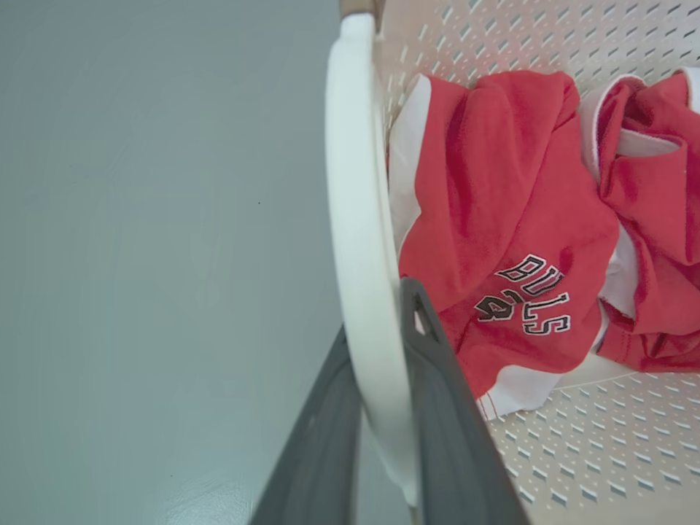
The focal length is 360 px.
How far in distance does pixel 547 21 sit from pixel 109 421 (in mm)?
317

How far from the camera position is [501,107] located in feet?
0.53

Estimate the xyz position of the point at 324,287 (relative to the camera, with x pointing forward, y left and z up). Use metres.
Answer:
(0.224, 0.014, -0.016)

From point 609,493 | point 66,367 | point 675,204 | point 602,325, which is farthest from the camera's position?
point 66,367

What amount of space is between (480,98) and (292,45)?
5.33 inches

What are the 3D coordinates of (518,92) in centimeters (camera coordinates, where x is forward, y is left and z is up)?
(17.3, -8.5, 8.6)

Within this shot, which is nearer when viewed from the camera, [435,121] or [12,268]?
[435,121]

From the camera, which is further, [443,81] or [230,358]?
[230,358]

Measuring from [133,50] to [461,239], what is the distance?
0.23 m

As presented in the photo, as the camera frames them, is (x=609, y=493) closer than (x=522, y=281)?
Yes

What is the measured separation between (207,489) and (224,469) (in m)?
0.02

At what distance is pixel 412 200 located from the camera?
156 mm

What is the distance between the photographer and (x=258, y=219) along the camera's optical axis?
0.23 m

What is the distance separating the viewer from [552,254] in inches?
6.39

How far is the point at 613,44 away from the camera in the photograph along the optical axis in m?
0.17

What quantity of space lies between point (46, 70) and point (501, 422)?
0.34m

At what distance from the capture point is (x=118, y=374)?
220 mm

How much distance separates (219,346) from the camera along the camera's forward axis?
221 mm

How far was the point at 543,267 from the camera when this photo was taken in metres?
0.16

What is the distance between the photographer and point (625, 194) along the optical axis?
0.16 metres

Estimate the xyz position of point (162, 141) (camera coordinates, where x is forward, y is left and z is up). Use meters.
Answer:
(0.230, 0.112, 0.073)

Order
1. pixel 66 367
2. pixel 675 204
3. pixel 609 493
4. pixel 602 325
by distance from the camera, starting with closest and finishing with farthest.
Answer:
1. pixel 609 493
2. pixel 675 204
3. pixel 602 325
4. pixel 66 367

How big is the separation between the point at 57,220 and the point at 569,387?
0.33m
